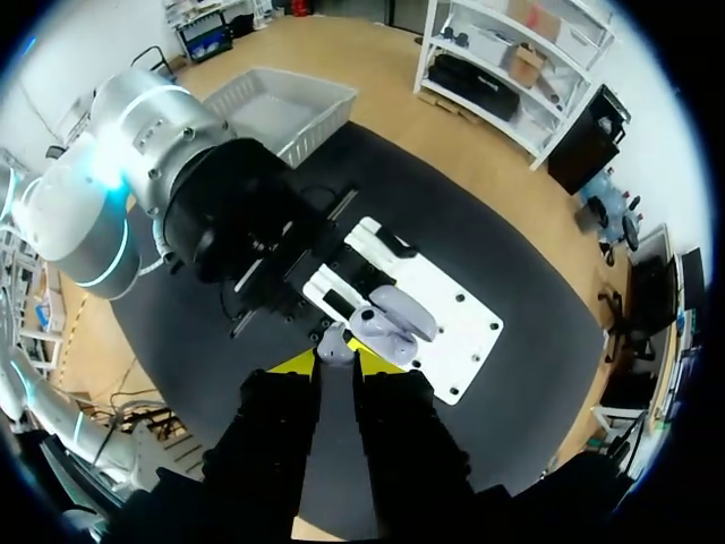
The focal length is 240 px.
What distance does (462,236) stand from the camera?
14.94 inches

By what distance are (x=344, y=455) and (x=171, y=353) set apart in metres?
0.33

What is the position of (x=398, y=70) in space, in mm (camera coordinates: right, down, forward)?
(471, -1794, 1645)

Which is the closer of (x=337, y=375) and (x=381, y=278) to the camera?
(x=381, y=278)

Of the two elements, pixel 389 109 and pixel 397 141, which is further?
pixel 389 109

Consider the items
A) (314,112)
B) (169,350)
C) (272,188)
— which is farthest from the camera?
(314,112)

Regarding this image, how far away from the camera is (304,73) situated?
163.0 cm

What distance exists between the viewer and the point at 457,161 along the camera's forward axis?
4.345 feet

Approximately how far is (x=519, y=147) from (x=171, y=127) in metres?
2.16

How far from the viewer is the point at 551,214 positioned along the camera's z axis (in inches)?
48.24

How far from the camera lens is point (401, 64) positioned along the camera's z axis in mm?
1691

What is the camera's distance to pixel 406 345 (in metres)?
0.14

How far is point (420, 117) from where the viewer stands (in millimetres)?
1443

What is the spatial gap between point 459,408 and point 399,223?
320 mm

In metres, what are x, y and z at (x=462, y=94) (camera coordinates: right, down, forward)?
(0.881, -1.298, 1.330)

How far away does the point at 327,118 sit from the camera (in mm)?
378

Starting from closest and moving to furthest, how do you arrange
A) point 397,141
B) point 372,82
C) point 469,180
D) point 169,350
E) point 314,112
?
point 169,350
point 314,112
point 469,180
point 397,141
point 372,82

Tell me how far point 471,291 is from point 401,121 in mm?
1499

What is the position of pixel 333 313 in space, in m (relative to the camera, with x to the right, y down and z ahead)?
(-0.019, 0.070, 0.339)

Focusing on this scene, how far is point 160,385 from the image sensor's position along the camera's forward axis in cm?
29.7

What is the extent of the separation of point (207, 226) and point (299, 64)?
2.55 meters

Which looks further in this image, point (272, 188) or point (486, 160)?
point (486, 160)

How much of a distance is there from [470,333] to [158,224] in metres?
0.41
